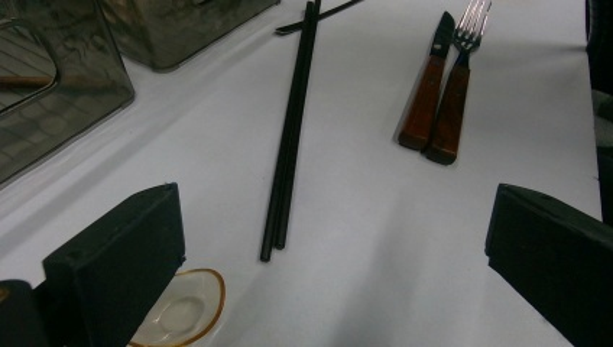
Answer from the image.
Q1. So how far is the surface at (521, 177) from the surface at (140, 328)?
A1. Roughly 8.0 inches.

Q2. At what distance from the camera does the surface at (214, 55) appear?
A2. The surface at (214, 55) sits about 8.9 inches away.

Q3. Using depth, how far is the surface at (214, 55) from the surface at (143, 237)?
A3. Approximately 7.3 inches.

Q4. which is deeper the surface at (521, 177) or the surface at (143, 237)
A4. The surface at (521, 177) is further.

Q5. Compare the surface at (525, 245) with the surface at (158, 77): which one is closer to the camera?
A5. The surface at (525, 245), it seems.

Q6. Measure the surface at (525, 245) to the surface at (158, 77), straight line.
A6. About 8.5 inches apart.

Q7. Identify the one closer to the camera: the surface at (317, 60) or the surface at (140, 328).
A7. The surface at (140, 328), it seems.

